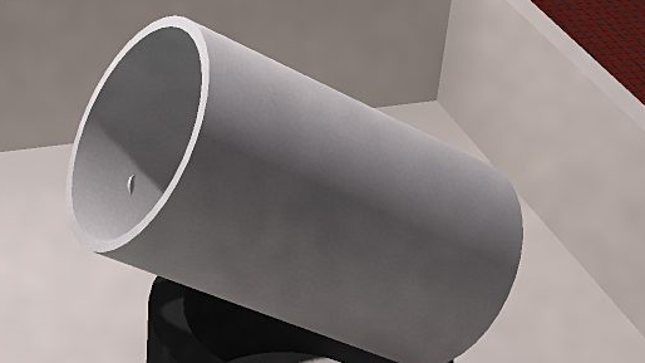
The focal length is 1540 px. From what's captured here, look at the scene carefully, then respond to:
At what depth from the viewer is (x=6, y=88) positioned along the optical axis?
2.035 feet

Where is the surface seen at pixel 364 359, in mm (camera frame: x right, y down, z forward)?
(15, 62, 530)

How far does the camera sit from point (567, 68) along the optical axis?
0.59 meters

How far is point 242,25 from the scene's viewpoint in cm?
64.6

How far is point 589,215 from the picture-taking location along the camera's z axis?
0.59m

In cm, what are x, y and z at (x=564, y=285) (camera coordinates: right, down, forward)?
(9.3, 4.0, 58.9)

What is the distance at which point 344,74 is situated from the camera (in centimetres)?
67.9

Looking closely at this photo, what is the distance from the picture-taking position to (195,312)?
0.50 metres

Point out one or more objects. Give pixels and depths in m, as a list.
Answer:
- mug (290,199): 0.392 m

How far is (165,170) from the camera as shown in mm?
441

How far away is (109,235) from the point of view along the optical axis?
0.41 metres
